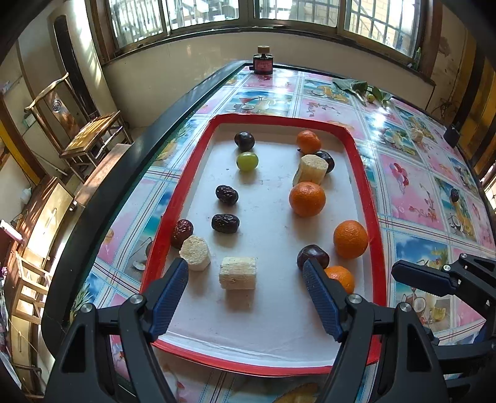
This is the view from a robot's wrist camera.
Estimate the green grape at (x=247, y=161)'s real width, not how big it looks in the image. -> 1.0in
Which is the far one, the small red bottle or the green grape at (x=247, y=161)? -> The small red bottle
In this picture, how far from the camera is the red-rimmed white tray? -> 5.3in
